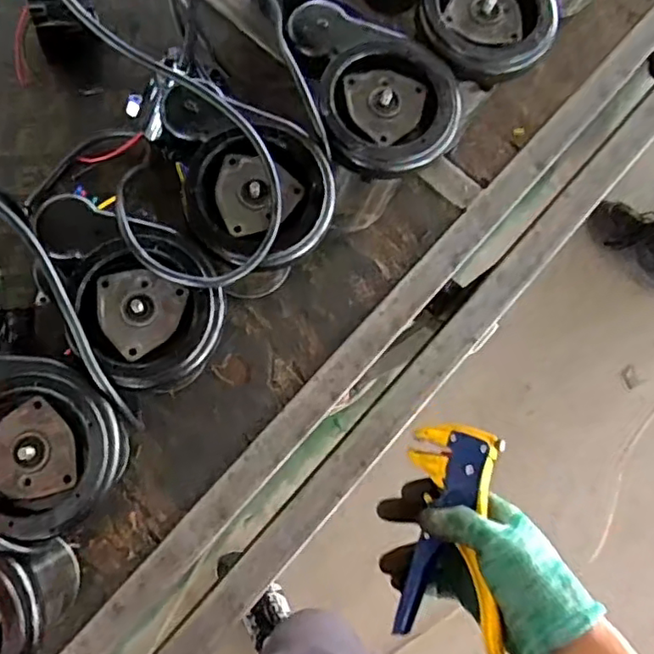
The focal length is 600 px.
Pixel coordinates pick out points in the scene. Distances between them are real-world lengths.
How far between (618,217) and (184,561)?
1268 mm

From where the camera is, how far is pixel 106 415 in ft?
1.350

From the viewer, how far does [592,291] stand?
58.79 inches

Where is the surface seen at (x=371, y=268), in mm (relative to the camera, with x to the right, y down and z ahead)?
(45, -63, 653)

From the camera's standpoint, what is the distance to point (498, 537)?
0.454 metres

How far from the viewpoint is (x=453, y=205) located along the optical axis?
2.202 ft

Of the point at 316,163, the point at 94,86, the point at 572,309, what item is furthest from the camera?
the point at 572,309

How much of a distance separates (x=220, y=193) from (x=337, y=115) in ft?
0.369

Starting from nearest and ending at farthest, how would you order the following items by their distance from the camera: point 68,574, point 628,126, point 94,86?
point 68,574
point 94,86
point 628,126

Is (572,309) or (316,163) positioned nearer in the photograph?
(316,163)

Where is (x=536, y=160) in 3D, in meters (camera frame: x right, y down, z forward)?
(0.222, -0.181, 0.686)

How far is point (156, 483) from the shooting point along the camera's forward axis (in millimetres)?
574

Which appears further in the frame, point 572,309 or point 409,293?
point 572,309

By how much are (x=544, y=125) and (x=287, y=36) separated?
0.331 metres

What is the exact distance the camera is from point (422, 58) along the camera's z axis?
1.668ft

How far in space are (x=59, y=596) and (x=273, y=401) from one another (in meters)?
0.258

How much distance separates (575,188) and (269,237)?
15.05 inches

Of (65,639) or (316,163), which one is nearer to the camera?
(316,163)

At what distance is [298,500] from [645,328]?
3.968ft

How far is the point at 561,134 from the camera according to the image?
692 millimetres

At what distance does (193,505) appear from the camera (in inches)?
22.83

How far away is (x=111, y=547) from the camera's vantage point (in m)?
0.556

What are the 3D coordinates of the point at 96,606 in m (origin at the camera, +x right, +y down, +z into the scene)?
(-0.216, 0.261, 0.542)
